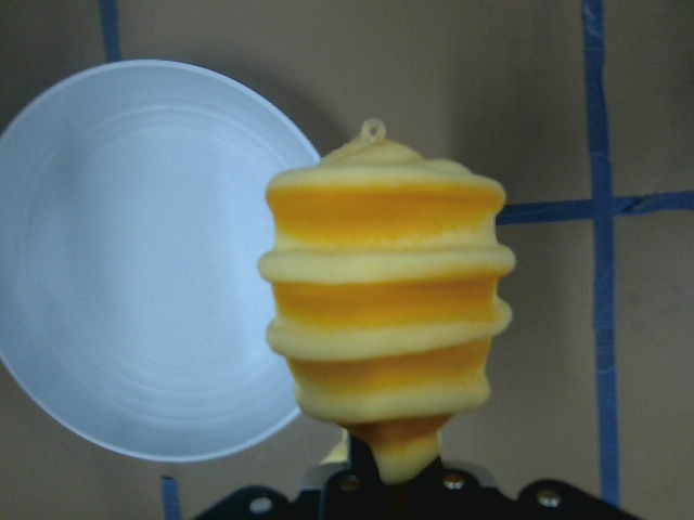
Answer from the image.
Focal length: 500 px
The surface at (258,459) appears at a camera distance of 11in.
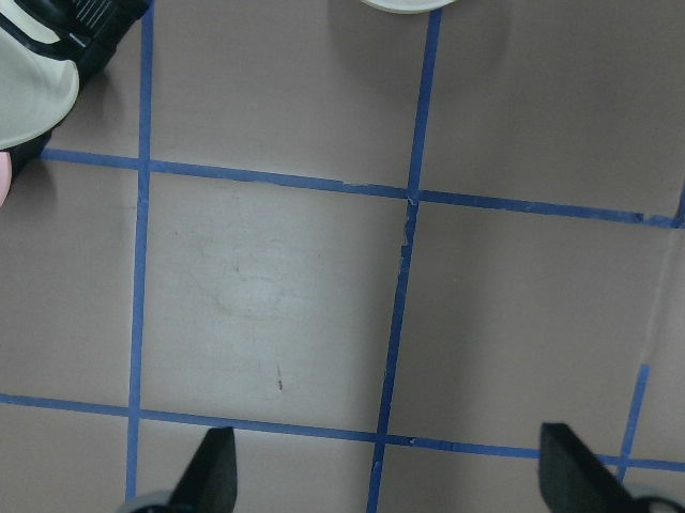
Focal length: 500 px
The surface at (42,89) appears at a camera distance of 15in.
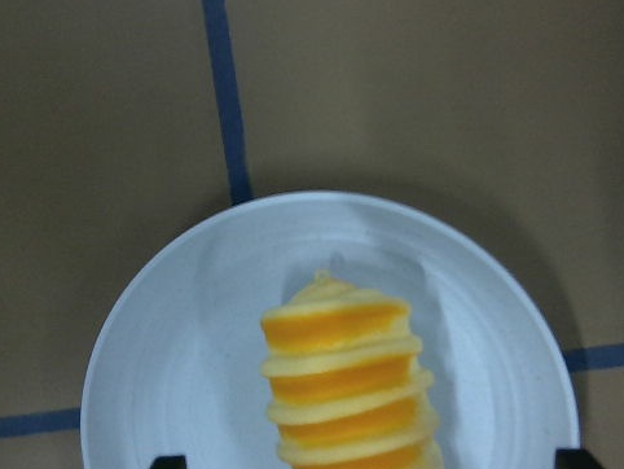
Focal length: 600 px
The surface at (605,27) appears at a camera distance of 9in.
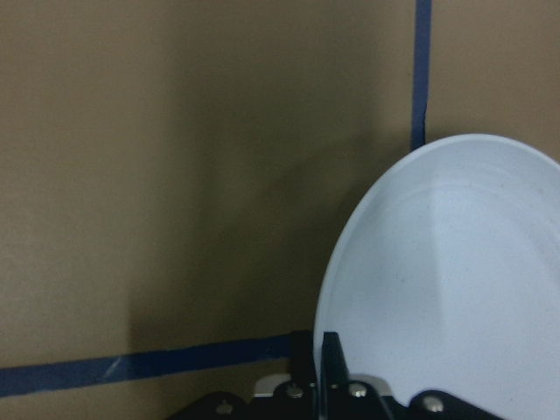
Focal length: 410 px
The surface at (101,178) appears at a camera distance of 6in.
